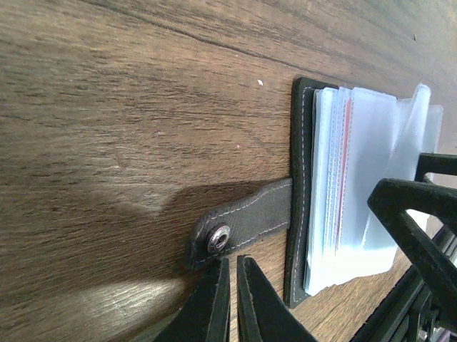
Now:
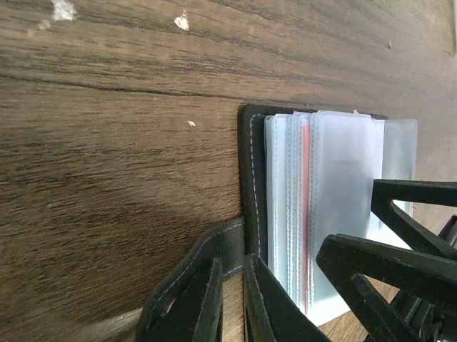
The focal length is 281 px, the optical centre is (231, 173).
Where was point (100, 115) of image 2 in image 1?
[198, 63]
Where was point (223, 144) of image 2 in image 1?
[281, 105]
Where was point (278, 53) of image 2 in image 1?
[327, 30]
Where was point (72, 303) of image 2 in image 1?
[167, 221]
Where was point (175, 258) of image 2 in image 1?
[239, 200]
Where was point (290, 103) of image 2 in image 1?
[333, 78]
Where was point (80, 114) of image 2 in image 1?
[185, 59]
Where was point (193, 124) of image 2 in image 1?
[261, 83]
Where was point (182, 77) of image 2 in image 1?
[256, 40]
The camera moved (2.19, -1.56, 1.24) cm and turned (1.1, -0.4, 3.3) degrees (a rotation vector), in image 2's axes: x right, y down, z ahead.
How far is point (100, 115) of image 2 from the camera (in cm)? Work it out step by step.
Match in image 1: (198, 63)
Lens distortion: small
Corrected for the turn = (198, 63) rotated by (-1.1, 0.4, -3.3) degrees = (194, 71)
Shift in x = 194 − 100 = 94 px
Pixels from centre = 194 − 231 = -37 px
Depth = (focal length × move right − pixels from centre × move ahead) / shift = (281 × 2.19 − (-37) × 1.24) / 94 = (615.39 − (-45.88)) / 94 = 661.27 / 94 = 7.0 cm
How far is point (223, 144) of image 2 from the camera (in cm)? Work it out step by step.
Match in image 1: (281, 105)
Lens distortion: small
Corrected for the turn = (281, 105) rotated by (-1.1, 0.4, -3.3) degrees = (279, 108)
Shift in x = 279 − 223 = 56 px
Pixels from centre = 279 − 231 = 48 px
Depth = (focal length × move right − pixels from centre × move ahead) / shift = (281 × 2.19 − 48 × 1.24) / 56 = (615.39 − 59.52) / 56 = 555.87 / 56 = 9.9 cm
